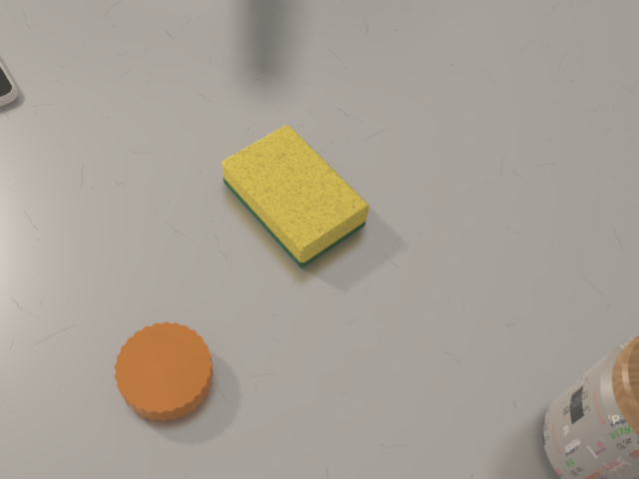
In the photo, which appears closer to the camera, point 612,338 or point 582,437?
point 582,437

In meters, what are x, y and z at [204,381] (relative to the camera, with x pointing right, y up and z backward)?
(-0.068, -0.084, -0.401)

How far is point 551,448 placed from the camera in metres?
0.40

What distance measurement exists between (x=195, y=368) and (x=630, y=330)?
0.29 meters

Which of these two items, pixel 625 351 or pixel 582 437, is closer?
pixel 625 351

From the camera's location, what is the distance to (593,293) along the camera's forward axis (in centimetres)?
47.1

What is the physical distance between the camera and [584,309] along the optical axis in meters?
0.46

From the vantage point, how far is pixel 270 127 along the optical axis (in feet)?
1.73

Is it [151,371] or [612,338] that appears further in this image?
[612,338]

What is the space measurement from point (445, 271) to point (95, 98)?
30.1 cm

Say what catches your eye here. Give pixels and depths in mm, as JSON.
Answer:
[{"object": "cap", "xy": [164, 371], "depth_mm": 402}]

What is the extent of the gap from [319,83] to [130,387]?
291mm

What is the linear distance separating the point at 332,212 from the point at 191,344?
130mm

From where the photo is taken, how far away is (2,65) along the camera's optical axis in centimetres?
53.2

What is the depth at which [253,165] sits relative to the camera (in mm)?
476

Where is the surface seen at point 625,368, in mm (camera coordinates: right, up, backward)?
(147, -62, -325)

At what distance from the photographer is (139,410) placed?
39.3cm

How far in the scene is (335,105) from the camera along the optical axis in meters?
0.55
